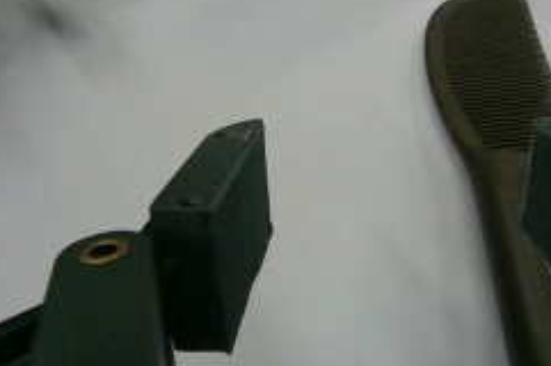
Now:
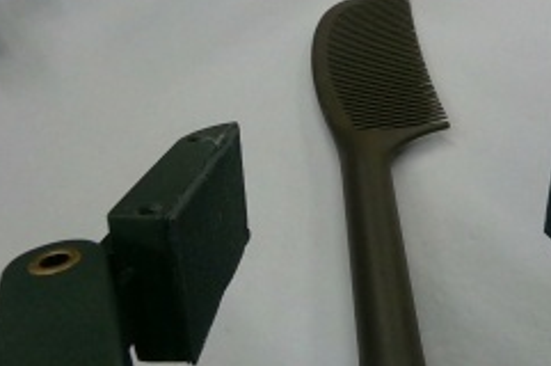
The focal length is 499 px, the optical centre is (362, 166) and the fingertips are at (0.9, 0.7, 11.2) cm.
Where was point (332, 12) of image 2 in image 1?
[443, 11]
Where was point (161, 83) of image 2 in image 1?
[257, 78]
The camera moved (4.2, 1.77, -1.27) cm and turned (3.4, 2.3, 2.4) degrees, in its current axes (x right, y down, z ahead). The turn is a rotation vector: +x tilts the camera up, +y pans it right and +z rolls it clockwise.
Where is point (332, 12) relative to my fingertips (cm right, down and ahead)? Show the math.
Same point in image 1: (443, 11)
Lens distortion: small
Without the rotation = (443, 11) rotated by (-3.4, -2.3, -2.4) degrees = (416, 41)
Parallax in x = 416 − 332 = 84 px
Pixels from centre = 416 − 362 = 54 px
Depth = (focal length × move right − pixels from centre × move ahead) / parallax = (499 × 4.2 − 54 × (-1.27)) / 84 = (2095.8 − (-68.58)) / 84 = 2164.38 / 84 = 25.8 cm
Right of the camera = (x − centre x) × depth / focal length = (332 − 362) × 25.8 / 499 = -1.6 cm
Down from the camera = (y − centre y) × depth / focal length = (12 − 166) × 25.8 / 499 = -8.0 cm
From the fingertips = (right, down, depth) − fingertips = (-1.6, -8.0, 25.8) − (0.9, 0.7, 11.2) = (-2.5, -8.7, 14.6) cm
If I closed now, would that point be between the fingertips? no
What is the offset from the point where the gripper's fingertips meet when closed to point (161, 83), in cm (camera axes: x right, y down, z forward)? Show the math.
Same point in image 1: (257, 78)
Lens distortion: small
Without the rotation = (257, 78) rotated by (-3.4, -2.3, -2.4) degrees = (234, 112)
Parallax in x = 234 − 161 = 73 px
Pixels from centre = 234 − 362 = -128 px
Depth = (focal length × move right − pixels from centre × move ahead) / parallax = (499 × 4.2 − (-128) × (-1.27)) / 73 = (2095.8 − 162.56) / 73 = 1933.24 / 73 = 26.5 cm
Right of the camera = (x − centre x) × depth / focal length = (161 − 362) × 26.5 / 499 = -10.7 cm
Down from the camera = (y − centre y) × depth / focal length = (83 − 166) × 26.5 / 499 = -4.4 cm
From the fingertips = (right, down, depth) − fingertips = (-10.7, -4.4, 26.5) − (0.9, 0.7, 11.2) = (-11.6, -5.1, 15.3) cm
If I closed now, would that point be between the fingertips? no
